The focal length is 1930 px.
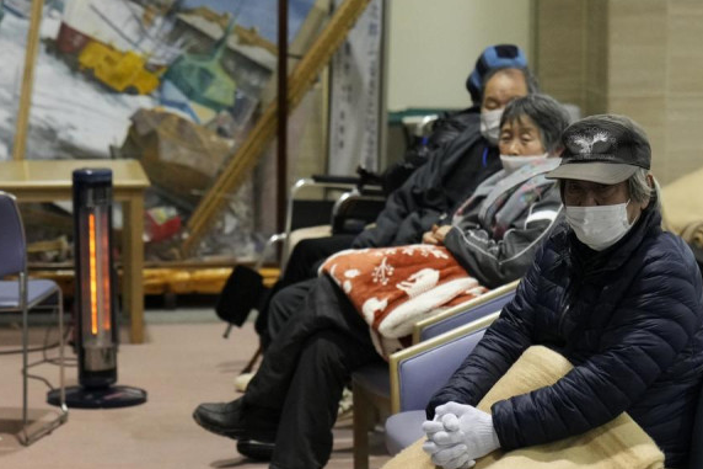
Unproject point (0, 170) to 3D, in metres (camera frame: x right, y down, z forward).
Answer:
(-1.59, -0.29, 8.81)

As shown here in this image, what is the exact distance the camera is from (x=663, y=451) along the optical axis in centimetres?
417

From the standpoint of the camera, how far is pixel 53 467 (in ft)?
21.7

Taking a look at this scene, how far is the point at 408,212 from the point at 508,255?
4.12ft

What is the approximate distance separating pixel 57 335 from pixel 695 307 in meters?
5.28

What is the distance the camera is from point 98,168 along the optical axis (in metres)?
8.63

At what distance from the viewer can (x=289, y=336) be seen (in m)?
6.06

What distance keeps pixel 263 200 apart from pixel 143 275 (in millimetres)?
764

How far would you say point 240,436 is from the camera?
6384 mm

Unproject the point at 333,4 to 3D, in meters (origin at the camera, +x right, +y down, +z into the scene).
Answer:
(-0.09, -1.15, 9.72)

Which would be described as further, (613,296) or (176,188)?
(176,188)

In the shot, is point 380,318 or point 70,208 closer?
point 380,318

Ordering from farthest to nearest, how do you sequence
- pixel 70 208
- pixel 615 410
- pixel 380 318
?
pixel 70 208 > pixel 380 318 > pixel 615 410

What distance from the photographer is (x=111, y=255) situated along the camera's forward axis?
753 centimetres

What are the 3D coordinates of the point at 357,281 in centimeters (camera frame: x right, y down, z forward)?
(2, 15, 600)

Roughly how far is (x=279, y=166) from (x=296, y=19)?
0.78 meters

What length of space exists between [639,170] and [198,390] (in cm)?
390

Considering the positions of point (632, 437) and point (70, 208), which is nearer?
point (632, 437)

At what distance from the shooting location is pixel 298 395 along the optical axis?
5933 millimetres

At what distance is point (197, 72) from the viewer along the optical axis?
938cm

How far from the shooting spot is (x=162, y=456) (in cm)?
676

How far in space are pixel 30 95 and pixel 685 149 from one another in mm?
3308

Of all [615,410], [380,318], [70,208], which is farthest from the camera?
[70,208]
